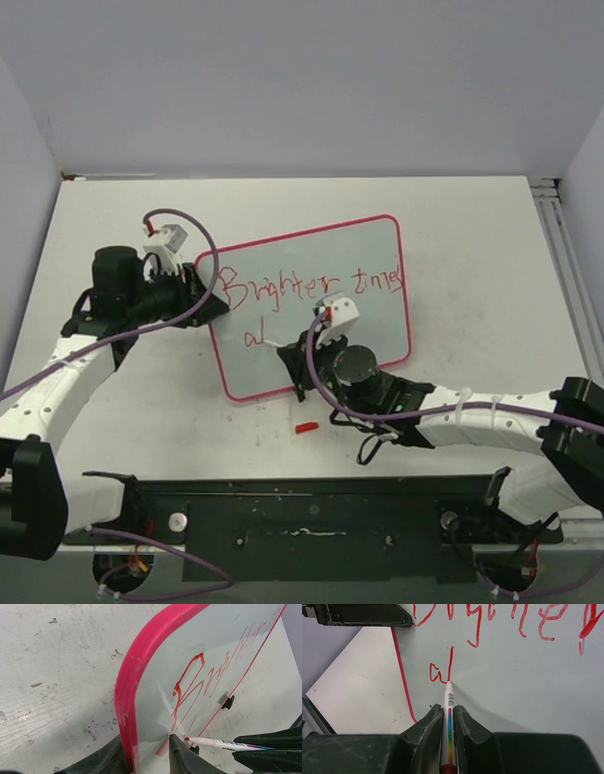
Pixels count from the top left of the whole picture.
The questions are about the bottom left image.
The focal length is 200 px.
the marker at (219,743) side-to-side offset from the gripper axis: right by 75 millimetres
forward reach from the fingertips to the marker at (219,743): 34 millimetres
